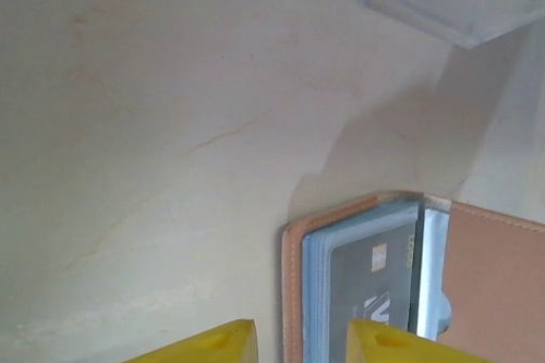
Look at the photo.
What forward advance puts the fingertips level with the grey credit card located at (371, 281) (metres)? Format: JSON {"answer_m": 0.077}
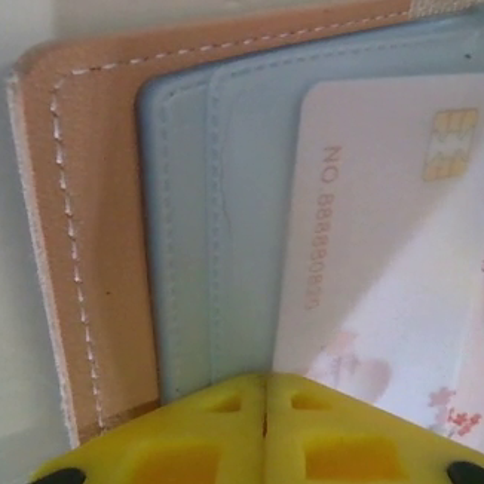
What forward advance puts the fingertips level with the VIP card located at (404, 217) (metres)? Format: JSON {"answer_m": 0.014}
